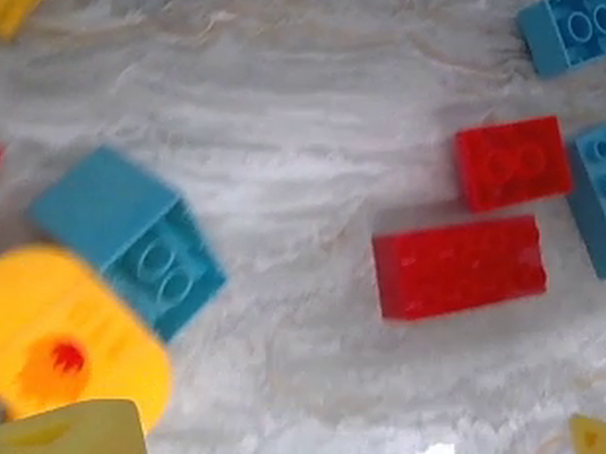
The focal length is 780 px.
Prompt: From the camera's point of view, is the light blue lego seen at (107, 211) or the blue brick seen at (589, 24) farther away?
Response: The blue brick

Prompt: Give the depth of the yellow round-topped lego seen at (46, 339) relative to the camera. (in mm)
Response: 205 millimetres

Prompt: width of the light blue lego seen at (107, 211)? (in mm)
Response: 30 millimetres

